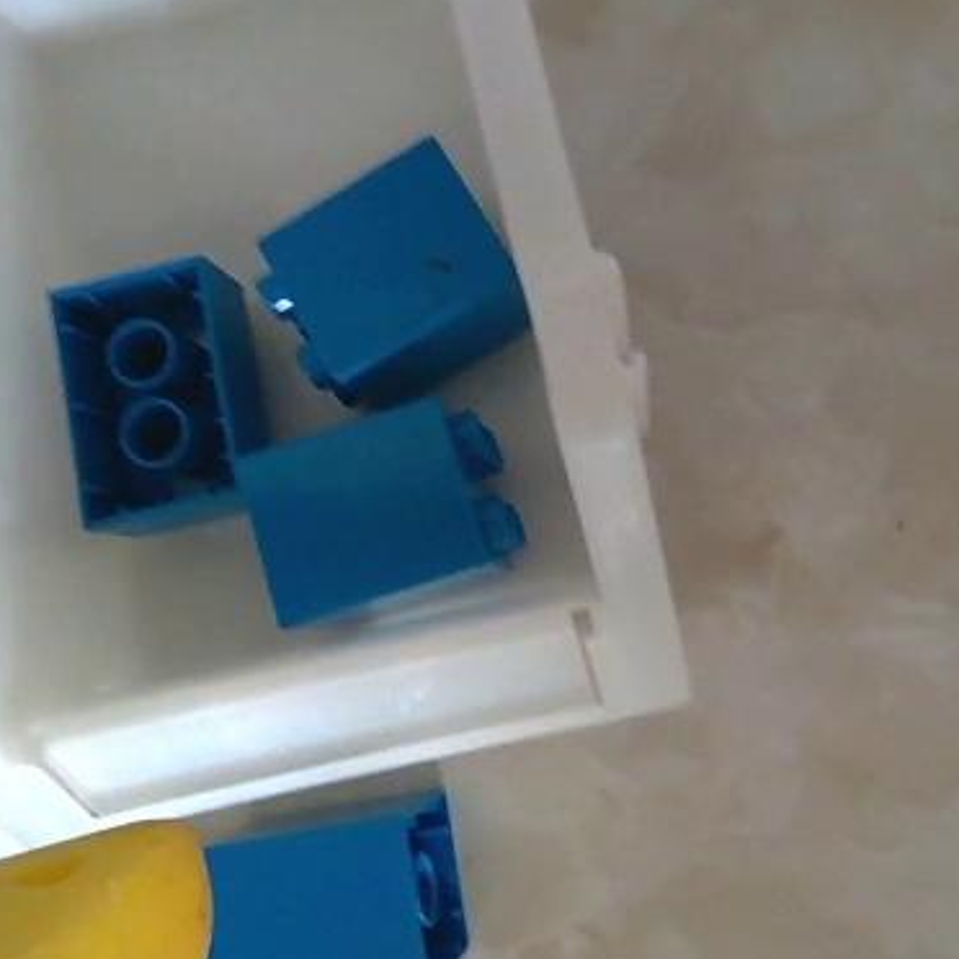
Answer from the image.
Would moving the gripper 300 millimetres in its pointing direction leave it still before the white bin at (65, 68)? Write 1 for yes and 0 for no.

0

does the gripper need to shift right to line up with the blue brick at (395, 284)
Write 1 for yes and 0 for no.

0

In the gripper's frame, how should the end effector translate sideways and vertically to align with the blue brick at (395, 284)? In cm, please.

The gripper should go 3.8 centimetres to the left and 2.6 centimetres up.

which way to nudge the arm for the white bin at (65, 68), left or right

Left for the white bin at (65, 68).

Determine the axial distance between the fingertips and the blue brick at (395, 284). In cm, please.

Estimated 11.2 centimetres.

